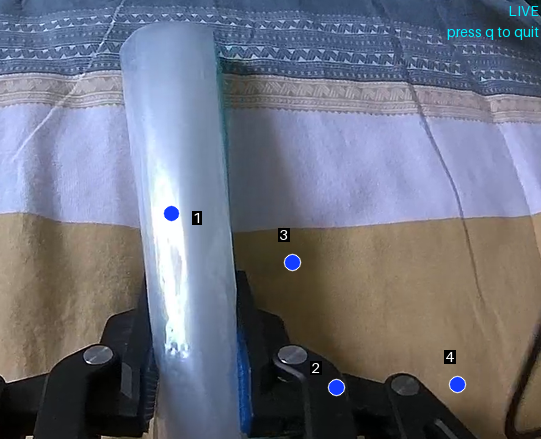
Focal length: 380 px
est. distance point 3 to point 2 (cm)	6.3
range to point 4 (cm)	11.4
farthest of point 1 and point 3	point 3
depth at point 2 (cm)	7.0
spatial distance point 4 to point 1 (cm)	11.4
